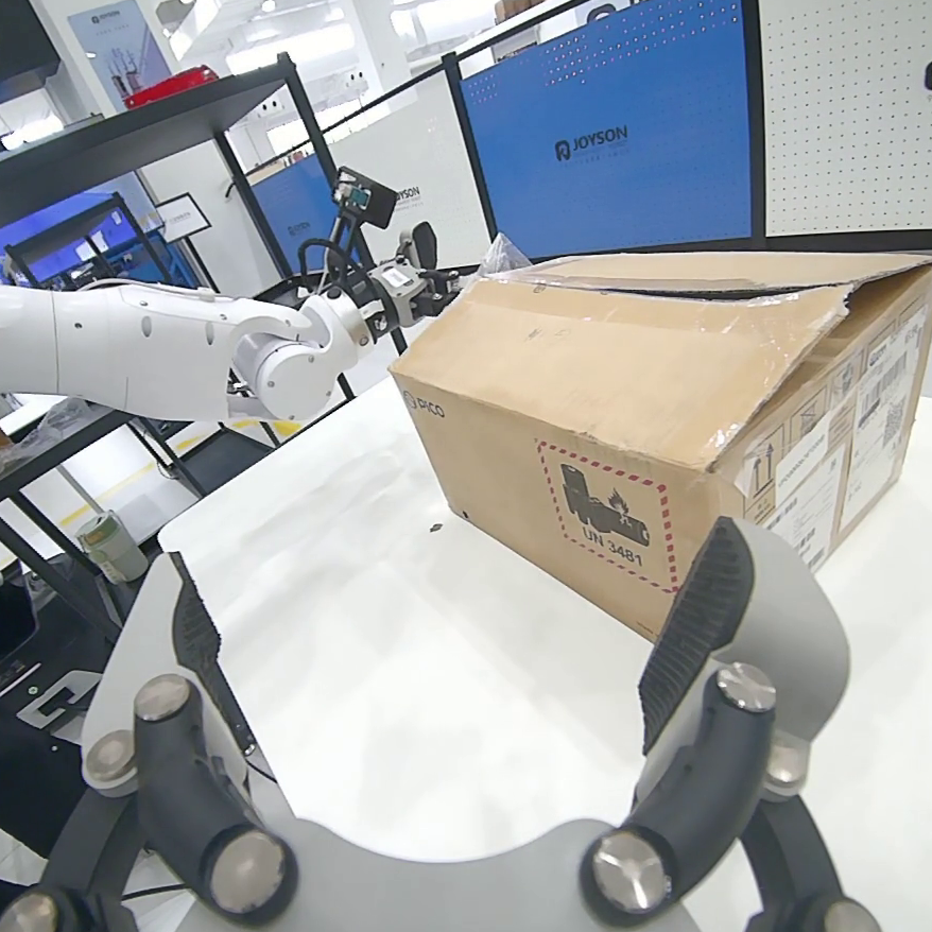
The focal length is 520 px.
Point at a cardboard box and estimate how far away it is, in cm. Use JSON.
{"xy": [593, 408], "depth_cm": 27.4}
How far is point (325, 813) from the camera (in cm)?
33.9
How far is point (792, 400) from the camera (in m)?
0.23
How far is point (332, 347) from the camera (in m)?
0.50
